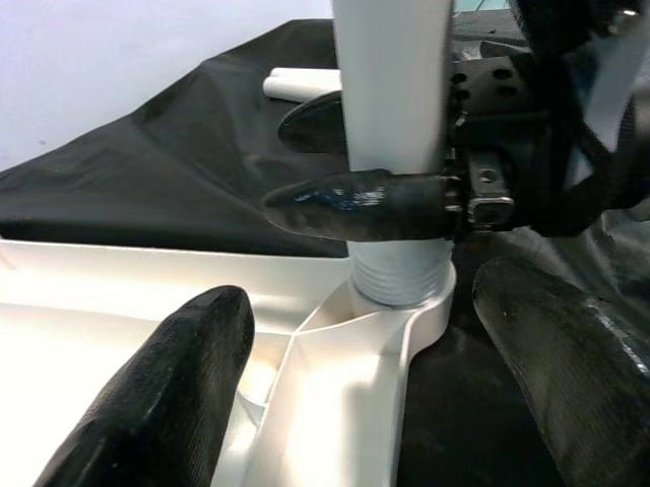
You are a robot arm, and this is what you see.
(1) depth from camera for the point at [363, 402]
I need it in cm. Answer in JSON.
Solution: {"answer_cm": 18.6}
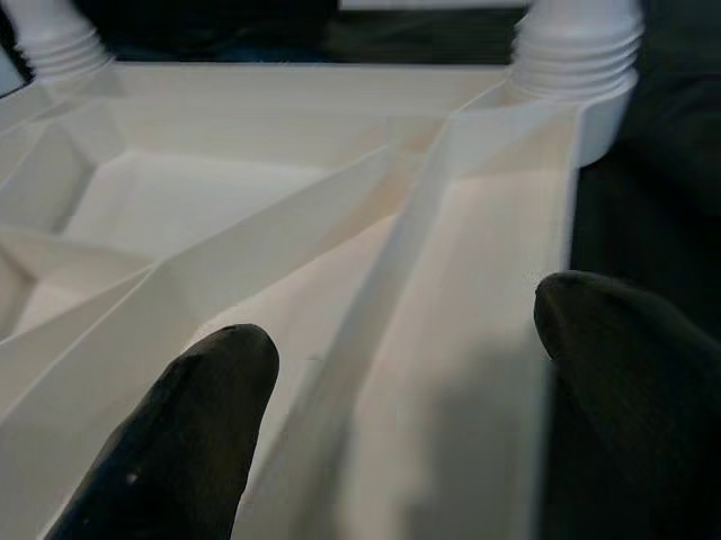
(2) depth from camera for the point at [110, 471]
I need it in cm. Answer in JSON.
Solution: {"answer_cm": 5.9}
